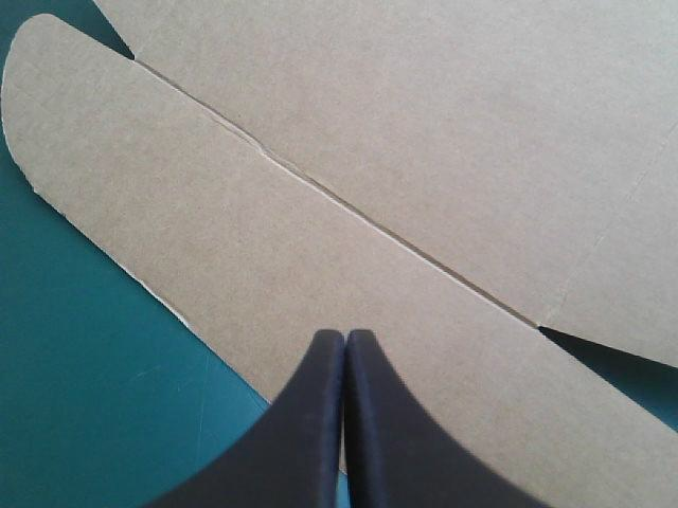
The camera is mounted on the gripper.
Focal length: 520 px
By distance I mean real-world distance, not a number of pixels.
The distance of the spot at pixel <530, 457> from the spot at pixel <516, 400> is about 1 in.
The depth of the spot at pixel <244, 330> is 11 in.
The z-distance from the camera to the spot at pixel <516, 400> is 9 in.
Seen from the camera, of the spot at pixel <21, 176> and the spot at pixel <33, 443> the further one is the spot at pixel <21, 176>.
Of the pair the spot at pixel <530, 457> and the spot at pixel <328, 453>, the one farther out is the spot at pixel <530, 457>.
